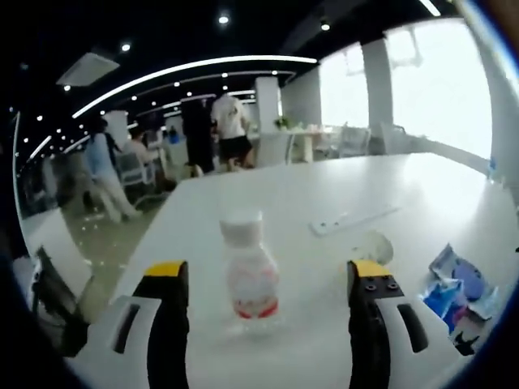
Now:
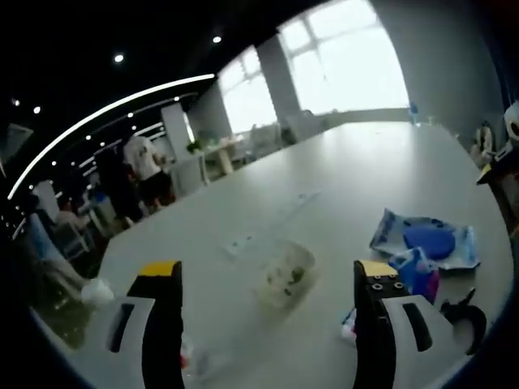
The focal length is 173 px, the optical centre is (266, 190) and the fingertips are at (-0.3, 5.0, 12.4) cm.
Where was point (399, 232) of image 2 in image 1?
[451, 265]
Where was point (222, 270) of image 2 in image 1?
[306, 242]
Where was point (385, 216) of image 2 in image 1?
[446, 249]
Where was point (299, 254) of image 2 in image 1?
[386, 247]
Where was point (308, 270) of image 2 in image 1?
[386, 263]
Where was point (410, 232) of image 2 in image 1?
[458, 270]
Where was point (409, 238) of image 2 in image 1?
[455, 274]
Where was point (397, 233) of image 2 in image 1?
[450, 266]
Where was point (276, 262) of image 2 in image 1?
[370, 247]
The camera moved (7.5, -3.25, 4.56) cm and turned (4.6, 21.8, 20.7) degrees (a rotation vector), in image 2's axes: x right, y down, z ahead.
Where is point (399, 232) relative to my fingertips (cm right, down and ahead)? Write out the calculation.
Same point in image 1: (451, 265)
Lens distortion: too large to triangulate
Depth ≈ 22.9 cm
Right of the camera ≈ 23.3 cm
Down from the camera ≈ 7.4 cm
Offset = (right, down, depth) - fingertips = (23.3, 7.4, 22.9) - (-0.3, 5.0, 12.4) = (23.6, 2.4, 10.5) cm
Between the fingers? no
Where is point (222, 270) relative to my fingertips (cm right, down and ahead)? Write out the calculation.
Same point in image 1: (306, 242)
Lens distortion: too large to triangulate
Depth ≈ 29.4 cm
Right of the camera ≈ -8.3 cm
Down from the camera ≈ 15.2 cm
Offset = (right, down, depth) - fingertips = (-8.3, 15.2, 29.4) - (-0.3, 5.0, 12.4) = (-8.0, 10.2, 17.0) cm
Between the fingers? no
